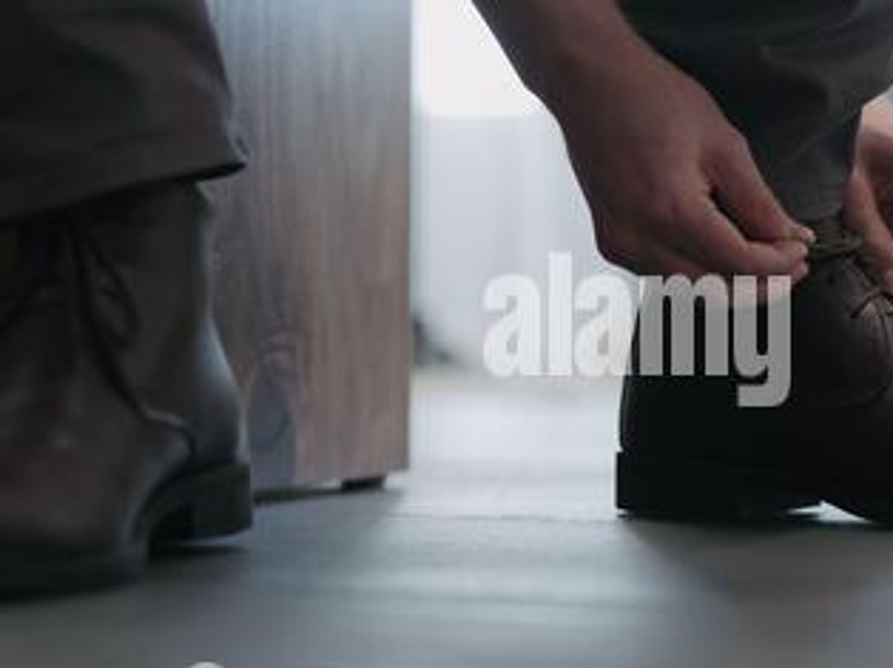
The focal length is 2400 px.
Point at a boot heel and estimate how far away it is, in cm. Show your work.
Location: (701, 490)
Opposite edges: (618, 481), (820, 501)
Apparent size = sqrt((820 - 618)^2 + (501 - 481)^2) = 203 px
Real size: about 10.6 cm
Distance = focal length * real size / apparent size = 2400 * 10.6 / 203 = 125.3 cm
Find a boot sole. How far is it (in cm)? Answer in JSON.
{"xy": [800, 493], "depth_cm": 122.7}
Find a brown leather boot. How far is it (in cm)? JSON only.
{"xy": [874, 433], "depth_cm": 119.5}
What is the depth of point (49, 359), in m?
1.070
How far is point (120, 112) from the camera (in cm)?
107.4
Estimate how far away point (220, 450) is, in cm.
111.1
